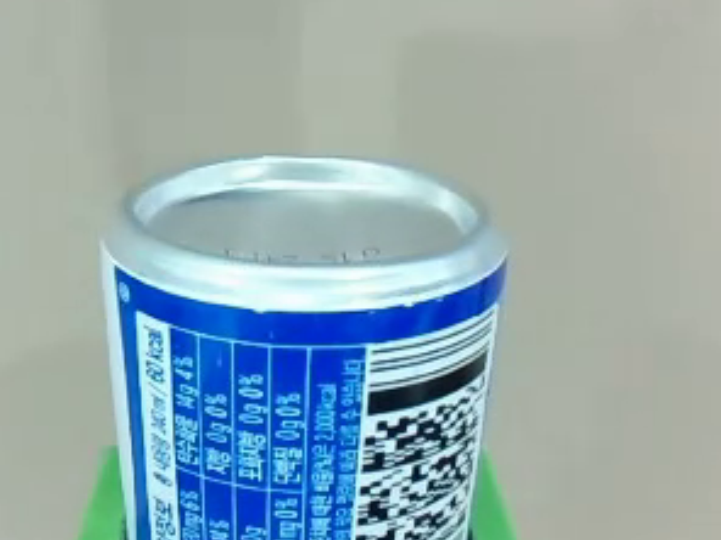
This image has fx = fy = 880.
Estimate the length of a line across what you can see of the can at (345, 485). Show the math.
True span ≈ 4.4 cm
Edges: (125, 485), (473, 485)
Span in pixels = 473 - 125 = 348 px
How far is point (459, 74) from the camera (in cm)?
25.6
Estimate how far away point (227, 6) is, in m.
0.243
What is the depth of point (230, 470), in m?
0.099
